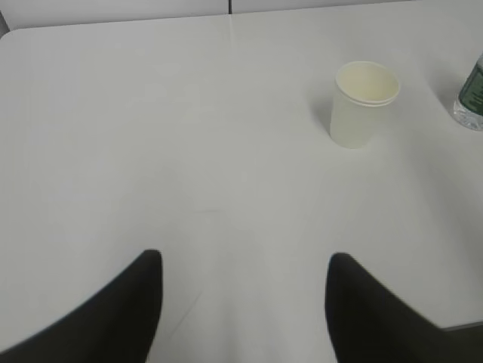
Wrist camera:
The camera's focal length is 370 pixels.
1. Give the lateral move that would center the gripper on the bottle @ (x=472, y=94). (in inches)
10.1 inches to the right
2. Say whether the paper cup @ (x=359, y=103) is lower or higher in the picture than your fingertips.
higher
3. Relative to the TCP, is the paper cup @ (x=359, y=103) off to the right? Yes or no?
yes
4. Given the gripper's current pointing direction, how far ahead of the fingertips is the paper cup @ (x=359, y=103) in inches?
11.3 inches
